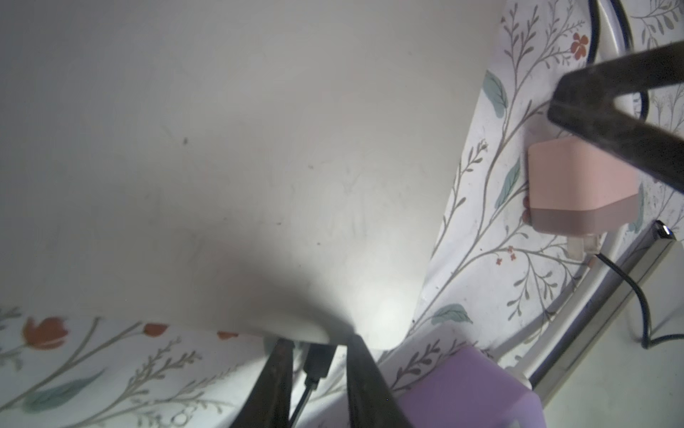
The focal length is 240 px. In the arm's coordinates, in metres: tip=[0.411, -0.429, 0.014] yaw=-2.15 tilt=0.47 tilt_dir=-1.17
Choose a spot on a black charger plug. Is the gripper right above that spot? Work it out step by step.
Black charger plug: at (319, 361)
Going straight down, the gripper lands at: (326, 347)
Offset right in the image ≈ -0.004 m
Offset up in the image ≈ -0.004 m
Image right, in the arm's axes = (cos(yaw), sin(yaw)) = (cos(-2.15), sin(-2.15)) = (-0.547, -0.837)
Image up, in the arm's axes = (-sin(yaw), cos(yaw)) = (0.837, -0.547)
Move = offset right × image right + offset up × image up = -0.004 × (-0.547, -0.837) + (-0.004) × (0.837, -0.547) = (-0.001, 0.006) m
New position = tip + move = (0.411, -0.429) + (-0.001, 0.006) = (0.410, -0.423) m
Length of the move = √((-0.001)² + 0.006²) = 0.006 m
Lined up (within 0.02 m)? 0.006 < 0.02, so yes
